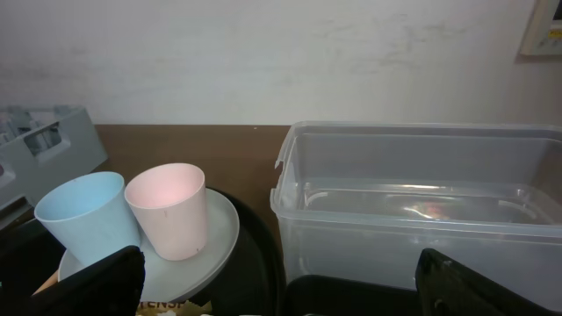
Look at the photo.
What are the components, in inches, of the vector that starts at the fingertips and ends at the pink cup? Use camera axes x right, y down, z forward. (-4.5, 0.0, 7.6)
